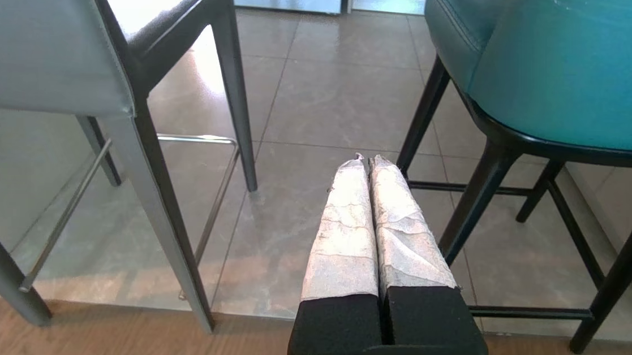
### Depth estimate for the grey stool at column 44, row 44, please. Report lengths in inches. Return JSON.
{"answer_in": 14.1}

### depth from camera for the teal stool at column 583, row 67
Report lengths in inches. Return JSON.
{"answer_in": 12.4}

### distance from the grey stool at column 44, row 44 to the spot at column 528, row 163? Report lengths in inches. Return JSON.
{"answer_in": 50.7}

